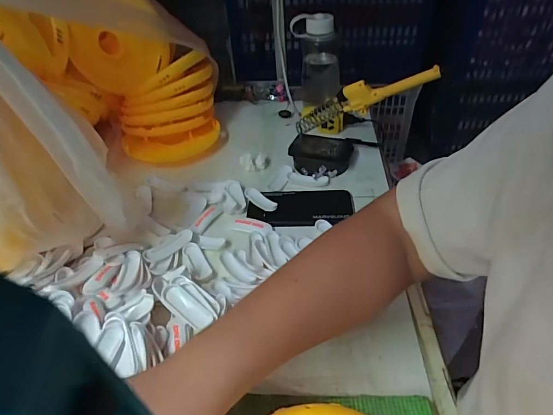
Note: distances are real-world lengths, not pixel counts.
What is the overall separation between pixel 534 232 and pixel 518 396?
104 millimetres

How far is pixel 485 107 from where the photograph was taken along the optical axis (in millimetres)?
1498

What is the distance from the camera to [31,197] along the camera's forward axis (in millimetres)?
371

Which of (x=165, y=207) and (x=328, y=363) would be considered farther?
(x=165, y=207)

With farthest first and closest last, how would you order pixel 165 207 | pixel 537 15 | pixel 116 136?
pixel 537 15, pixel 116 136, pixel 165 207

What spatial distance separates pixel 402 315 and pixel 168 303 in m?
0.269

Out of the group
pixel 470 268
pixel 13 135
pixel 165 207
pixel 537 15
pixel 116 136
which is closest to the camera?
pixel 470 268

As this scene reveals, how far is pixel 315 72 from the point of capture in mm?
787

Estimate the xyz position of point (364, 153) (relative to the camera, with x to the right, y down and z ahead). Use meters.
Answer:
(0.163, -0.100, 0.681)

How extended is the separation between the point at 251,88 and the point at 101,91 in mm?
323

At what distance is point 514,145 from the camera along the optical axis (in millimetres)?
247

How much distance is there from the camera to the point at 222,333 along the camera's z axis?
28.2 cm

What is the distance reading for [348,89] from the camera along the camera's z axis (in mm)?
562

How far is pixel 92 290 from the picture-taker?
43.6 cm

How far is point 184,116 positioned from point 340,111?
291 millimetres

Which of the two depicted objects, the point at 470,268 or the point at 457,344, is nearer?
the point at 470,268

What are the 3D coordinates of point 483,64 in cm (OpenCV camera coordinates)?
(82.8, -57.0, 145.0)

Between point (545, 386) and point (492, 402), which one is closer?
point (545, 386)

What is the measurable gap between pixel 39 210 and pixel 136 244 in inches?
5.74

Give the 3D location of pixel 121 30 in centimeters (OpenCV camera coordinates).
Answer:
(-25.5, -29.2, 63.0)

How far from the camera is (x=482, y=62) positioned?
56.91 inches

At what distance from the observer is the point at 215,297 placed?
432 millimetres

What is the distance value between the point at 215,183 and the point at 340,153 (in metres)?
0.220
